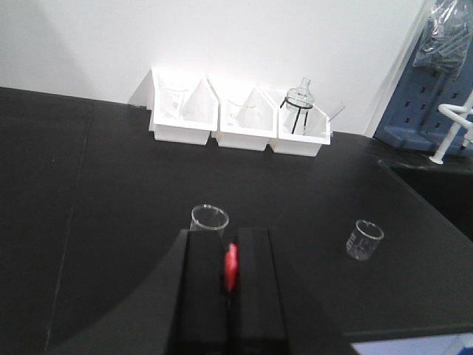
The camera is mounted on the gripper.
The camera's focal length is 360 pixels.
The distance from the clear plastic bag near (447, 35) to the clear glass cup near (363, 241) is 77.4 centimetres.
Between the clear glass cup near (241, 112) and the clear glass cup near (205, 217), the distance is 43.4 centimetres.
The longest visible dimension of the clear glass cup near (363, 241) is 7.1 centimetres.
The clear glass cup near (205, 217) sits 57.4 centimetres from the camera.
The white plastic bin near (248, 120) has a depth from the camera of 96.7 centimetres.
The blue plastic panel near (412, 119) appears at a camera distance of 127.4 centimetres.
